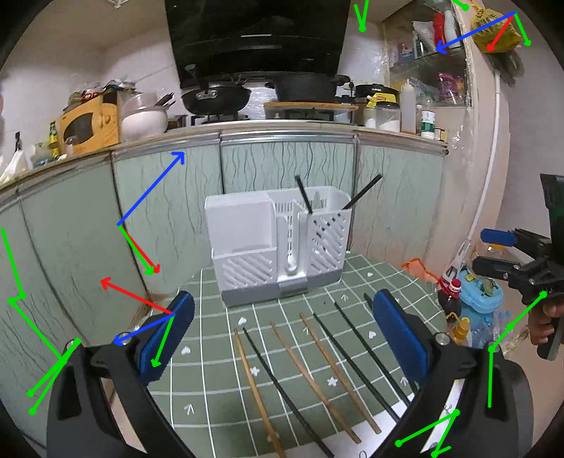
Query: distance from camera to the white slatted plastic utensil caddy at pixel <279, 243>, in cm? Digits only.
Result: 35.0
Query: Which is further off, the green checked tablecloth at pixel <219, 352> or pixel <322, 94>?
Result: pixel <322, 94>
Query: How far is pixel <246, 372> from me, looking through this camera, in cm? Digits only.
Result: 25.3
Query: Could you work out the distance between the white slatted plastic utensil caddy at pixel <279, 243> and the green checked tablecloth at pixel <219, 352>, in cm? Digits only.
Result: 19.8
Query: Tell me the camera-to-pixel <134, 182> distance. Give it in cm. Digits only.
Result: 65.2
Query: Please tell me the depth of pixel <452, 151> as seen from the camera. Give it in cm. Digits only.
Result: 63.7
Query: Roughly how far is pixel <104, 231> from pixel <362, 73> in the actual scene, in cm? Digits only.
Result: 155.4
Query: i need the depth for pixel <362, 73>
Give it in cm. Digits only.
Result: 99.4
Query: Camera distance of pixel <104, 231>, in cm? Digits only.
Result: 59.3
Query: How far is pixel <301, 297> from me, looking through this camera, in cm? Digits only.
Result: 39.8
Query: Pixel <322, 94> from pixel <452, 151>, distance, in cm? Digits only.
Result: 60.0
